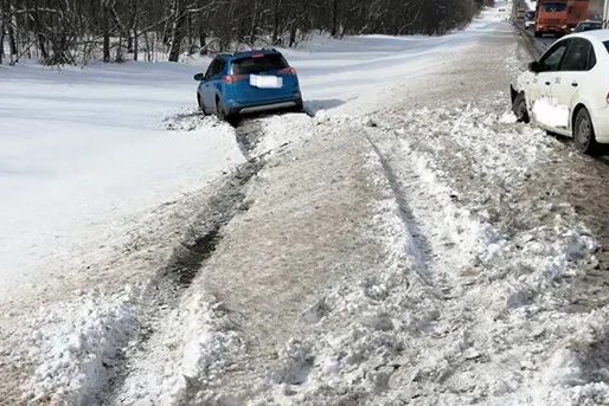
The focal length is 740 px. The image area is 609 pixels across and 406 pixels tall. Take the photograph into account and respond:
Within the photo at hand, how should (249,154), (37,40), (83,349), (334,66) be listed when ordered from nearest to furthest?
(83,349) < (249,154) < (37,40) < (334,66)

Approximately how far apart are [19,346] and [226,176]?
5745mm

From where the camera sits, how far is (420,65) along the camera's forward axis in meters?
28.6

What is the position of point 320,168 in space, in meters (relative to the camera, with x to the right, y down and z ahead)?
(0.22, -0.46, 9.70)

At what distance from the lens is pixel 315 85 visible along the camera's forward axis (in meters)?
23.2

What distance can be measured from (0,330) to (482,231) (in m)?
3.72

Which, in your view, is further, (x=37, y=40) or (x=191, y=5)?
(x=191, y=5)

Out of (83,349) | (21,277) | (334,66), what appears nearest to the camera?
(83,349)

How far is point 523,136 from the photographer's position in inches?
401

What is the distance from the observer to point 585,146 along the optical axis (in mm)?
8910

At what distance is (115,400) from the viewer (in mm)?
4062

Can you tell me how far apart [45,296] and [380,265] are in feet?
8.54

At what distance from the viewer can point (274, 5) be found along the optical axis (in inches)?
1558

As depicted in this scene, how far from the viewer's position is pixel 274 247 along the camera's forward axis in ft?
21.4

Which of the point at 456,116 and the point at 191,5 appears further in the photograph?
the point at 191,5

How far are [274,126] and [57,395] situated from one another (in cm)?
1075

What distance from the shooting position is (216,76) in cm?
1538

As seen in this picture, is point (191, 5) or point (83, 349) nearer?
point (83, 349)

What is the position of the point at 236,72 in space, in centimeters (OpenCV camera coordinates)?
(-135, -262, 1474)

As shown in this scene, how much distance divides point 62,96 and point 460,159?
485 inches

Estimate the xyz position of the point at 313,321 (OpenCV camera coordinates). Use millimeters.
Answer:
(63, 765, 4812)

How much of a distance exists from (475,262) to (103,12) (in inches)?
998

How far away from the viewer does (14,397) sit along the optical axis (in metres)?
4.06
